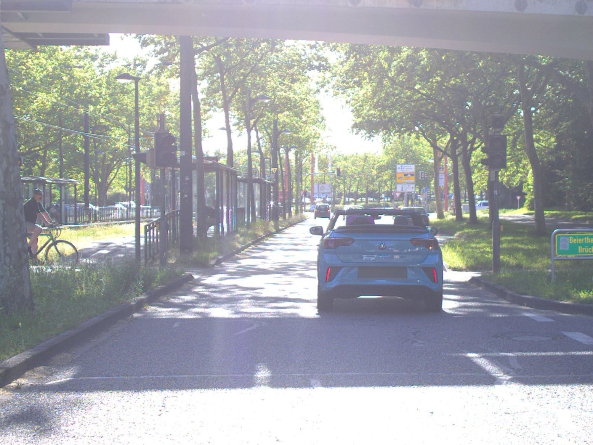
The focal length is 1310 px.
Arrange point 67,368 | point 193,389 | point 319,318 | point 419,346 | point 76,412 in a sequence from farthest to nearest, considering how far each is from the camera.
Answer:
point 319,318 > point 419,346 > point 67,368 > point 193,389 > point 76,412

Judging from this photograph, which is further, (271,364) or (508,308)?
(508,308)

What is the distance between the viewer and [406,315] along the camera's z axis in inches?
693

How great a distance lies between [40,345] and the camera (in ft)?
40.9

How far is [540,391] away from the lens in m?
10.4

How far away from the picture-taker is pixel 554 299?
18.9 metres

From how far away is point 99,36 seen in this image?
29651 millimetres

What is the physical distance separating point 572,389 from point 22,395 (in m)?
4.38

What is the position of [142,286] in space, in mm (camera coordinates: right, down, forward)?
(-2348, 968, 19907)

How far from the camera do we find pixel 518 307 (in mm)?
19072

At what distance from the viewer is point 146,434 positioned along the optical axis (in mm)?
8539

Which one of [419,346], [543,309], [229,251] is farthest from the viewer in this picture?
[229,251]

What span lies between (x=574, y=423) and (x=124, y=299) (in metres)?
9.88

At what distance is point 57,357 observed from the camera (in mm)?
12307

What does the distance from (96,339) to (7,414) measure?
4789 mm

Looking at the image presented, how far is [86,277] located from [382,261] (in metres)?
4.28

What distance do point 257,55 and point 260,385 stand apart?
40.9 meters

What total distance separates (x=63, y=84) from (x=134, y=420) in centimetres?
5703

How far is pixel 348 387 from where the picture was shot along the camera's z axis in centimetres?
1065

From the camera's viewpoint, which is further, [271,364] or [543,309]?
[543,309]

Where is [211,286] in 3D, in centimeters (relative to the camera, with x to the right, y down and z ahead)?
(-153, 115, 2354)

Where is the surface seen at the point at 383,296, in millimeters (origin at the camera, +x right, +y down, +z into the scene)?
(1184, 1002, 17701)

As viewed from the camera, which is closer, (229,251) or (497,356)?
(497,356)
